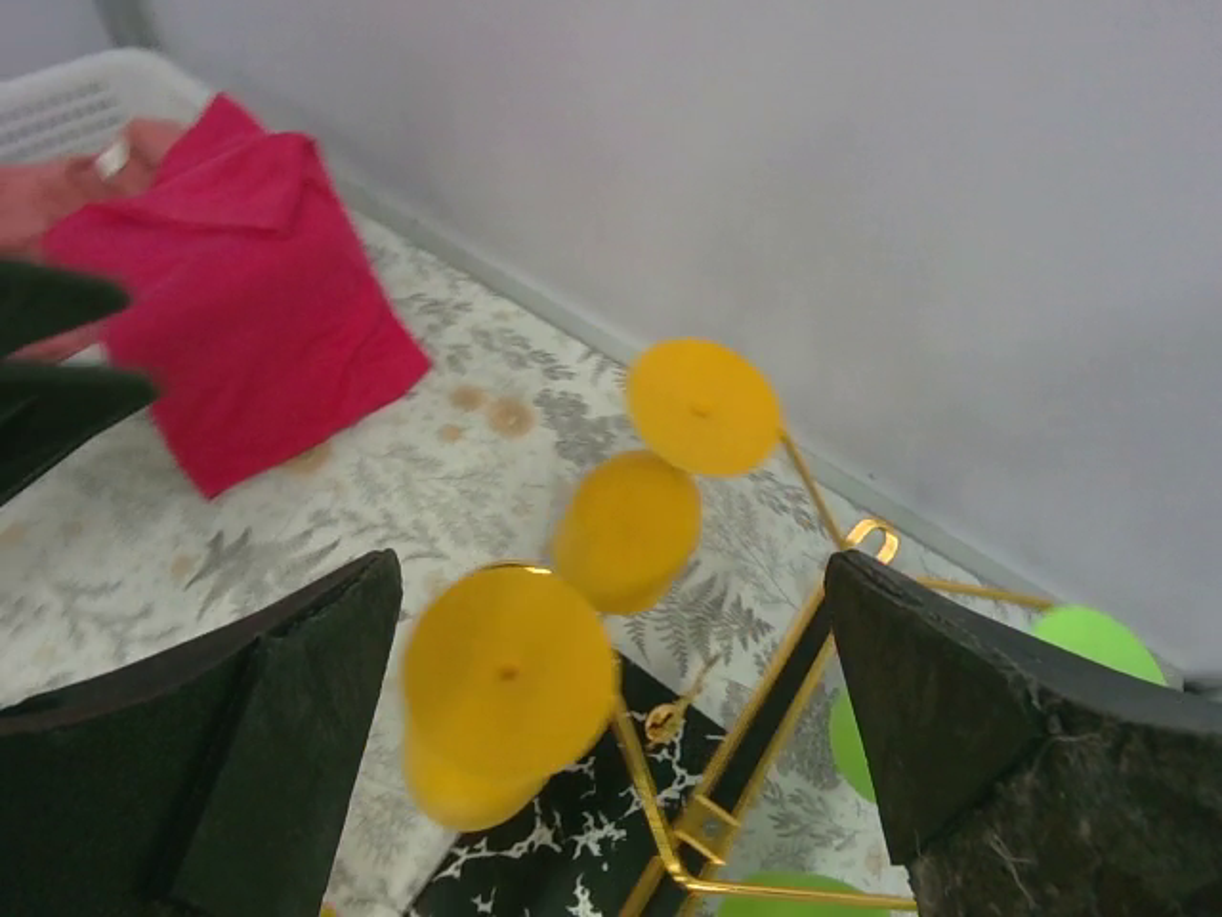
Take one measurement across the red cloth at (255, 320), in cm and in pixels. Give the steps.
True span ≈ 24.8 cm
Endpoints: (160, 168), (329, 437)
Span in pixels = √((329 - 160)² + (437 - 168)²) = 318 px
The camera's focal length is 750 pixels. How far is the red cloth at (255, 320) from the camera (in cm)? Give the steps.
Distance = focal length · true span / span in pixels = 750 · 24.8 / 318 = 58.5 cm
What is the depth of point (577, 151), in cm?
58.3
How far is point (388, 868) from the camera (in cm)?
47.6
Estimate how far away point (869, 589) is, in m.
0.124
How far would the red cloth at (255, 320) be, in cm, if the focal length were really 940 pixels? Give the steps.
Distance = focal length · true span / span in pixels = 940 · 24.8 / 318 = 73.3 cm
